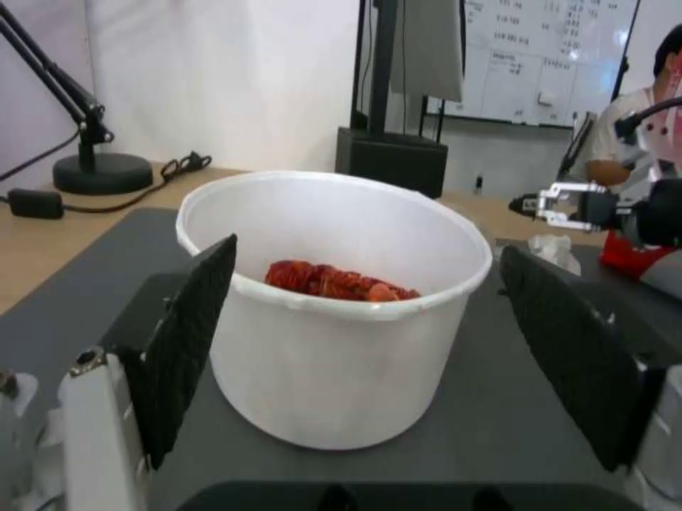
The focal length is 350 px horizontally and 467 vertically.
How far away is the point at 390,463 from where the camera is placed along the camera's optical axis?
0.214 m

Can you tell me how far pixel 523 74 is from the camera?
8.989 feet

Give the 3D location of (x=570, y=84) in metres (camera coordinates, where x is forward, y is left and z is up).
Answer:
(2.796, -1.888, 1.056)

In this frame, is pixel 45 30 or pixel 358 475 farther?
pixel 45 30

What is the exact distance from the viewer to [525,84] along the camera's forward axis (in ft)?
9.058

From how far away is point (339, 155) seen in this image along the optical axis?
716mm

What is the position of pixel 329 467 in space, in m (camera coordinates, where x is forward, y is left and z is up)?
(0.209, 0.007, -0.097)

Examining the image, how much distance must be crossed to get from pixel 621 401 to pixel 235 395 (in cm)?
20.2

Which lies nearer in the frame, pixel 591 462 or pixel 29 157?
pixel 591 462

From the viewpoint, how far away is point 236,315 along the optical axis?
0.188 metres

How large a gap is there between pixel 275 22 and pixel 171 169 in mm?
312

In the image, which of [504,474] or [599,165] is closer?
[504,474]

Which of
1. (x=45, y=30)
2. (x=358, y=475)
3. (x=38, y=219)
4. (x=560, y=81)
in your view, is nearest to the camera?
(x=358, y=475)

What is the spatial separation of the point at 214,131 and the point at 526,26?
2.786m

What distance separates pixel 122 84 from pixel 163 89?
0.082 m

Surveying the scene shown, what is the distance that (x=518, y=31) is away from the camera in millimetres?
2643

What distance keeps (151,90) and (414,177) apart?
1.829ft

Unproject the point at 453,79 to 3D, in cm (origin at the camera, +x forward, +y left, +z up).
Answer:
(171.2, -56.4, 66.2)

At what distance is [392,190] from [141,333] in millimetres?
295

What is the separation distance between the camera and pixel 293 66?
0.724m

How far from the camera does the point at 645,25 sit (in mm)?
2727

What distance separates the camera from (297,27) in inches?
27.77

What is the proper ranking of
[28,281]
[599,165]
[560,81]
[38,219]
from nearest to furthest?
[28,281]
[38,219]
[599,165]
[560,81]
